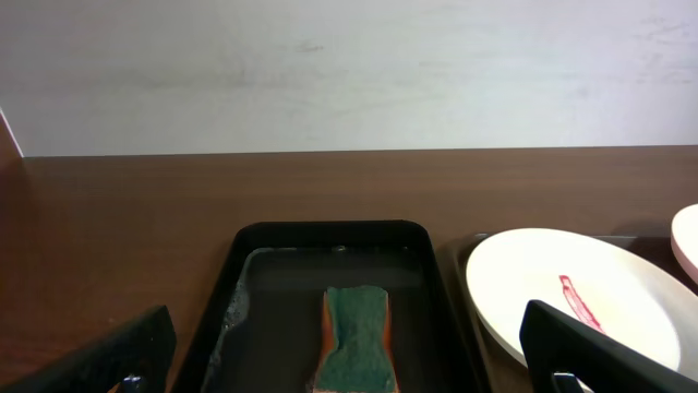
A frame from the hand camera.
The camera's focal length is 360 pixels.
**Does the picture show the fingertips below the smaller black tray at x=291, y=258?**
Yes.

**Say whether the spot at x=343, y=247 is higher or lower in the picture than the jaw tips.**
Higher.

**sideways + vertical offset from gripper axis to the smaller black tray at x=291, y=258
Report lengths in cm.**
6.0cm left; 14.5cm down.

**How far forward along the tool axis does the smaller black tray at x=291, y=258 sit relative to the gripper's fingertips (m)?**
About 0.230m.

